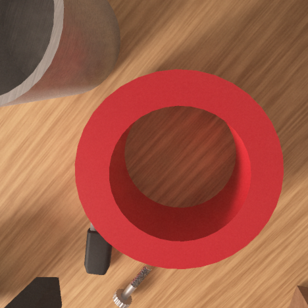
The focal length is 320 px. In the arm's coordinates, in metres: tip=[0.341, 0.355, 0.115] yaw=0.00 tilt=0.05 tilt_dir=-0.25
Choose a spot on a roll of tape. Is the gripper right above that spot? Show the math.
Roll of tape: pixel (167, 225)
Where the gripper would land: (188, 180)
Error right in the image ≈ -0.014 m
Error up in the image ≈ -0.018 m
Image right, in the arm's axes = (cos(yaw), sin(yaw)) = (cos(0.00), sin(0.00)) = (1.000, 0.000)
Image up, in the arm's axes = (-sin(yaw), cos(yaw)) = (0.000, 1.000)
Move = error right * image right + error up * image up = -0.014 * (1.000, 0.000) + (-0.018) * (0.000, 1.000) = (-0.014, -0.018) m
New position = tip + move = (0.341, 0.355) + (-0.014, -0.018) = (0.327, 0.337) m
Length of the move = sqrt((-0.014)^2 + (-0.018)^2) = 0.023 m
Lined up (within 0.02 m)? 0.023 >= 0.02, so no
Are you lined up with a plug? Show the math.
Plug: pixel (97, 253)
Where the gripper would land: (188, 180)
Error right in the image ≈ -0.065 m
Error up in the image ≈ -0.048 m
Image right, in the arm's axes = (cos(yaw), sin(yaw)) = (cos(0.00), sin(0.00)) = (1.000, 0.000)
Image up, in the arm's axes = (-sin(yaw), cos(yaw)) = (0.000, 1.000)
Move = error right * image right + error up * image up = -0.065 * (1.000, 0.000) + (-0.048) * (0.000, 1.000) = (-0.065, -0.048) m
New position = tip + move = (0.341, 0.355) + (-0.065, -0.048) = (0.276, 0.307) m
Length of the move = sqrt((-0.065)^2 + (-0.048)^2) = 0.081 m
Lined up (within 0.02 m)? 0.081 >= 0.02, so no
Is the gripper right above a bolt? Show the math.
Bolt: pixel (124, 294)
Where the gripper would land: (188, 180)
Error right in the image ≈ -0.048 m
Error up in the image ≈ -0.082 m
Image right, in the arm's axes = (cos(yaw), sin(yaw)) = (cos(0.00), sin(0.00)) = (1.000, 0.000)
Image up, in the arm's axes = (-sin(yaw), cos(yaw)) = (0.000, 1.000)
Move = error right * image right + error up * image up = -0.048 * (1.000, 0.000) + (-0.082) * (0.000, 1.000) = (-0.048, -0.082) m
New position = tip + move = (0.341, 0.355) + (-0.048, -0.082) = (0.293, 0.273) m
Length of the move = sqrt((-0.048)^2 + (-0.082)^2) = 0.095 m
Lined up (within 0.02 m)? 0.095 >= 0.02, so no
